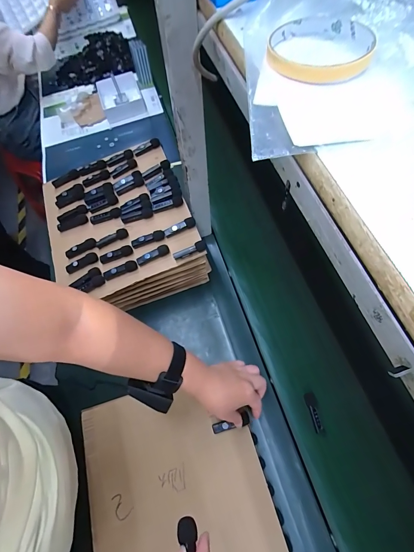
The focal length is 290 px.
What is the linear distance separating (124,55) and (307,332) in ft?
3.61

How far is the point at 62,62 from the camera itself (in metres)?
1.09

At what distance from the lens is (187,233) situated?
1.837ft

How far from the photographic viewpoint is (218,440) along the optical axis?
0.49m

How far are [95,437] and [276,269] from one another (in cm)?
55.2

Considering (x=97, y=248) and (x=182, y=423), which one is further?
(x=97, y=248)

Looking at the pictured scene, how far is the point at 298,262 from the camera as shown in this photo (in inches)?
29.70

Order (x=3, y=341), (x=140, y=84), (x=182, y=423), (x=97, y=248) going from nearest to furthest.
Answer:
(x=3, y=341), (x=182, y=423), (x=97, y=248), (x=140, y=84)

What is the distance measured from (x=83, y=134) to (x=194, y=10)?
2.435 ft

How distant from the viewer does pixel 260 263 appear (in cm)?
76.1

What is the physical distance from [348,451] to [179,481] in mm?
399

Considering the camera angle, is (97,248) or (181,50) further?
(97,248)

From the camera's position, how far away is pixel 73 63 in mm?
1063

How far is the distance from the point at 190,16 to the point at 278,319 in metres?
0.65

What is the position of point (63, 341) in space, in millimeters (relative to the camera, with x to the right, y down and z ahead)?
(-159, 73, 318)

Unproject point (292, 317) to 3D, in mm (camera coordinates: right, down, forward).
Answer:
(231, 113, 775)

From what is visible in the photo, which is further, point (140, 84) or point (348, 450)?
point (140, 84)

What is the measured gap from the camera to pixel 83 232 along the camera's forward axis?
61.3cm

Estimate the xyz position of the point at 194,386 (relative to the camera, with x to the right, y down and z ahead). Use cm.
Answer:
(-1.8, 15.9, 41.5)

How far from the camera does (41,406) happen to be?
0.43m

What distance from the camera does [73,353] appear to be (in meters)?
0.33

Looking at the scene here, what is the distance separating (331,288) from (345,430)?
33.7cm

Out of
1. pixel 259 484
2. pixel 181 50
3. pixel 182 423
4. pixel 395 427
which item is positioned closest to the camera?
pixel 181 50
